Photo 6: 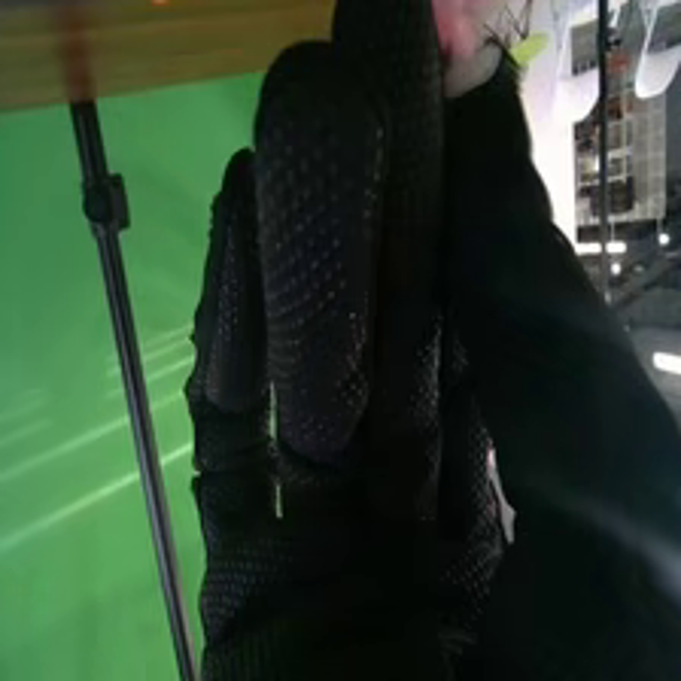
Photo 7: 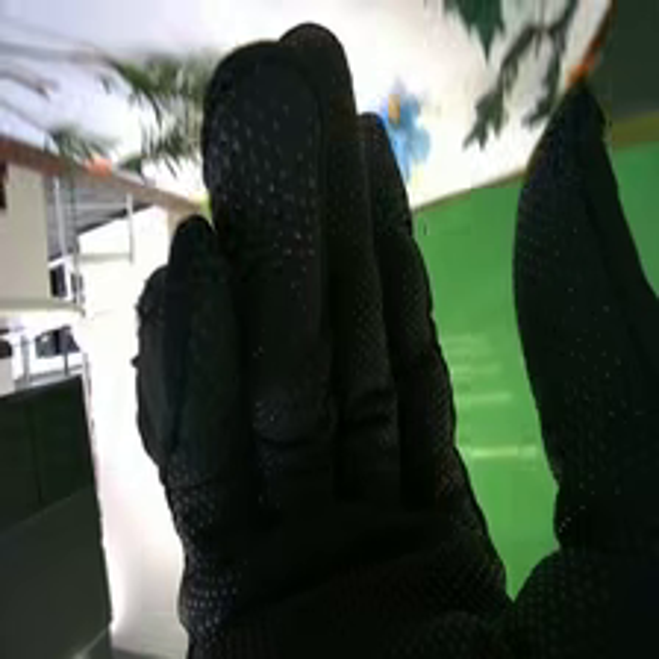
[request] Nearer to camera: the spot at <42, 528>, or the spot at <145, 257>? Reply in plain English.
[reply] Of the spot at <42, 528> and the spot at <145, 257>, the one in front from the camera's view is the spot at <42, 528>.
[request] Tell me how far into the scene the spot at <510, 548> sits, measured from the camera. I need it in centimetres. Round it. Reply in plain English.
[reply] Measured from the camera, the spot at <510, 548> is 125 centimetres away.
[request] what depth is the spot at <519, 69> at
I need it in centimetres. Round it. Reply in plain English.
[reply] The spot at <519, 69> lies at roughly 21 centimetres from the camera.
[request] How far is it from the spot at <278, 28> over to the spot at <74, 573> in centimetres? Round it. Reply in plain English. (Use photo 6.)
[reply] The Euclidean distance from the spot at <278, 28> to the spot at <74, 573> measures 123 centimetres.
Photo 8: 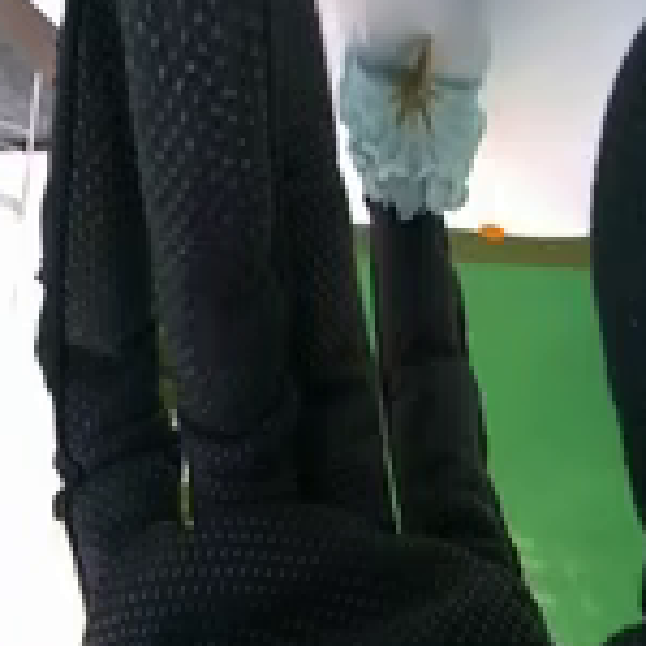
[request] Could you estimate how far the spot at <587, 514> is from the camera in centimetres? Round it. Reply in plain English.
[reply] Relative to the camera, the spot at <587, 514> sits at a depth of 100 centimetres.
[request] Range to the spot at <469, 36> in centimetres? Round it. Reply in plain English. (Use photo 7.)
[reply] The distance from the camera to the spot at <469, 36> is 18 centimetres.
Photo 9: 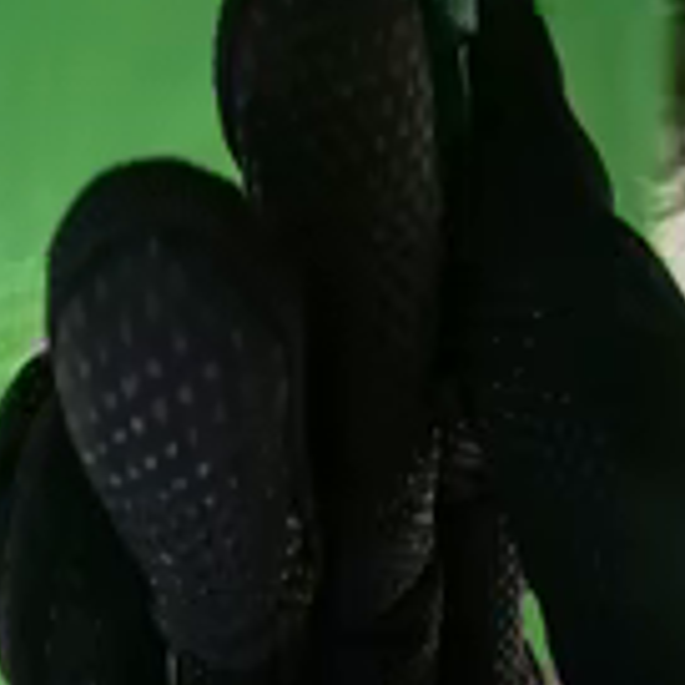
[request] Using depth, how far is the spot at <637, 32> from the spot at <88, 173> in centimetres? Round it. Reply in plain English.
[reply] Measured point to point, the spot at <637, 32> and the spot at <88, 173> are 119 centimetres apart.
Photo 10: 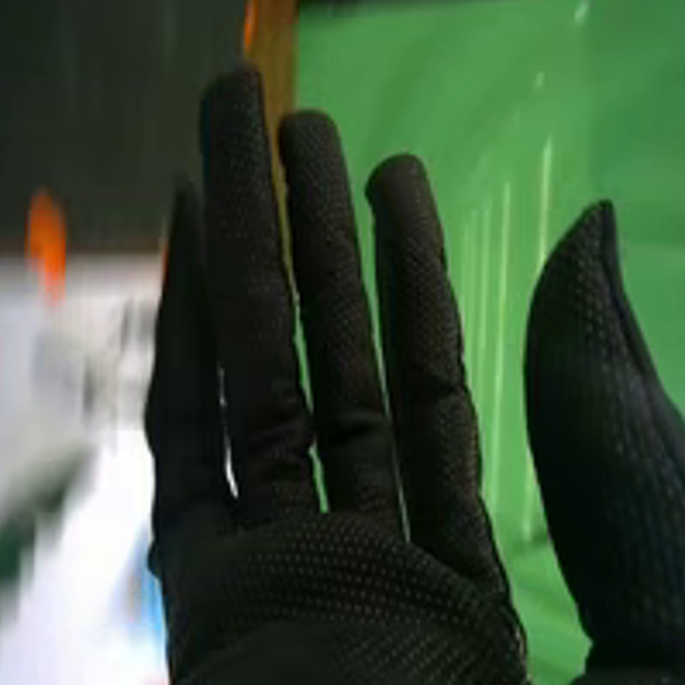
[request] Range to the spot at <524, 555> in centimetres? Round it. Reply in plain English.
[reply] The camera is separated from the spot at <524, 555> by 131 centimetres.
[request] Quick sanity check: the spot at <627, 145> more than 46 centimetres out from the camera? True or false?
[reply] true
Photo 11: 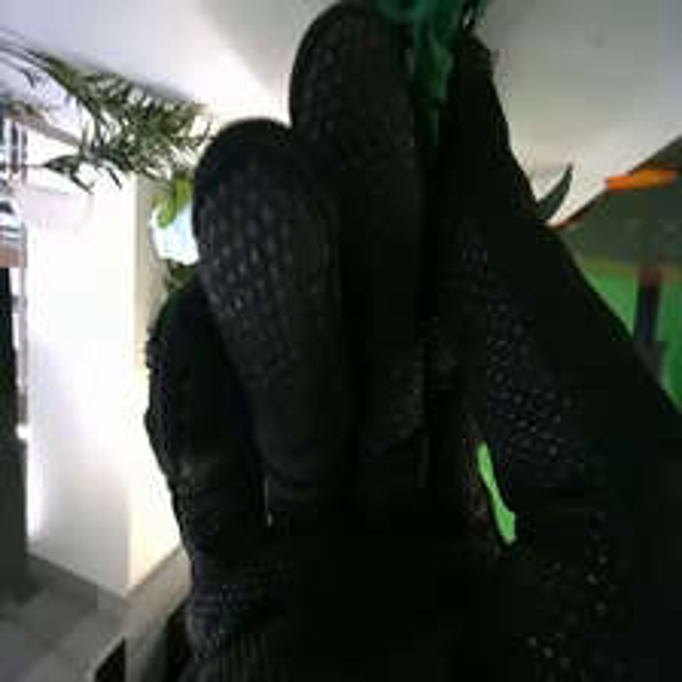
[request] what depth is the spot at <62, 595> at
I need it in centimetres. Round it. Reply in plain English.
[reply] Relative to the camera, the spot at <62, 595> sits at a depth of 293 centimetres.
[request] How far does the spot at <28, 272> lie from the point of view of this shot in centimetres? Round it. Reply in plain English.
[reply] Along the camera's viewing axis, the spot at <28, 272> is 295 centimetres out.
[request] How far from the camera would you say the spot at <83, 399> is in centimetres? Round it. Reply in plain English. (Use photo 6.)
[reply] Along the camera's viewing axis, the spot at <83, 399> is 103 centimetres out.
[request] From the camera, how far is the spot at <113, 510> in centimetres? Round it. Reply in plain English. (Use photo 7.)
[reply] The depth of the spot at <113, 510> is 330 centimetres.
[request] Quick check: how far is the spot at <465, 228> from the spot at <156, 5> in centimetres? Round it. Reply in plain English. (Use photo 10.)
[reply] As the crow flies, the spot at <465, 228> to the spot at <156, 5> is 108 centimetres.
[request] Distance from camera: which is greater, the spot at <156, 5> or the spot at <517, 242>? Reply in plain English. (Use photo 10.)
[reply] As for the spot at <156, 5> and the spot at <517, 242>, the farther away is the spot at <517, 242>.
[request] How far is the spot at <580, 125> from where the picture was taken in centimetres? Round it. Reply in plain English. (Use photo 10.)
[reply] In camera coordinates, the spot at <580, 125> has a depth of 110 centimetres.
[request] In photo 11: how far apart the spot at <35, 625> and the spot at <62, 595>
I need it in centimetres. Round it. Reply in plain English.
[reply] The estimated distance from the spot at <62, 595> to the spot at <35, 625> is 22 centimetres.
